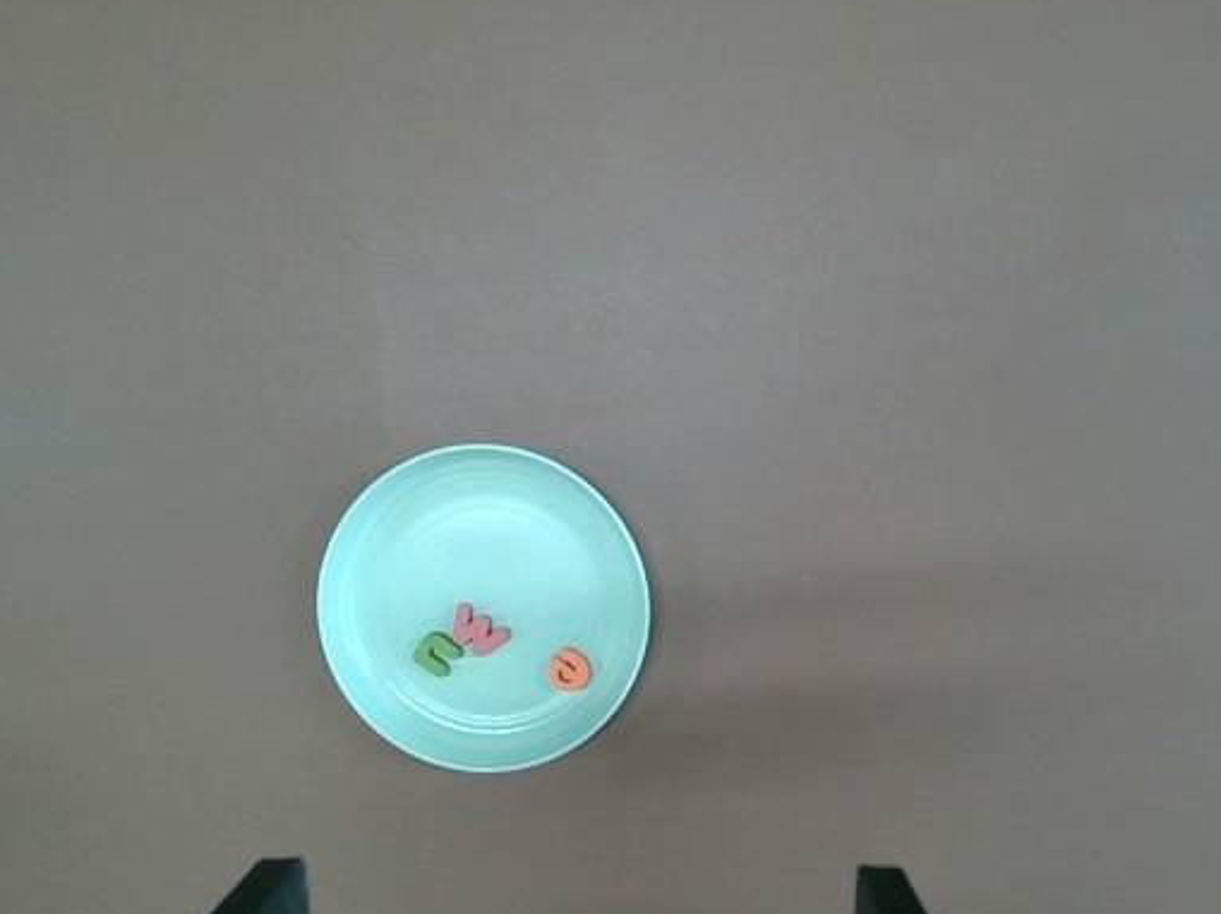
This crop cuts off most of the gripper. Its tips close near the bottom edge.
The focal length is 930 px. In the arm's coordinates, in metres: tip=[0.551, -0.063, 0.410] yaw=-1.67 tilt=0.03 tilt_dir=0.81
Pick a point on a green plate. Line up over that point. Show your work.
Green plate: pixel (454, 507)
Going straight down, the gripper lands at: (643, 584)
Offset right in the picture ≈ -0.116 m
Offset up in the picture ≈ 0.045 m
Picture right, in the arm's axes = (cos(yaw), sin(yaw)) = (cos(-1.67), sin(-1.67)) = (-0.099, -0.995)
Picture up, in the arm's axes = (-sin(yaw), cos(yaw)) = (0.995, -0.099)
Move = offset right · picture right + offset up · picture up = -0.116 · (-0.099, -0.995) + 0.045 · (0.995, -0.099) = (0.056, 0.111) m
New position = tip + move = (0.551, -0.063) + (0.056, 0.111) = (0.607, 0.048) m
Distance to move = √(0.056² + 0.111²) = 0.124 m
Lined up before the move (within 0.02 m)? 0.124 ≥ 0.02, so no
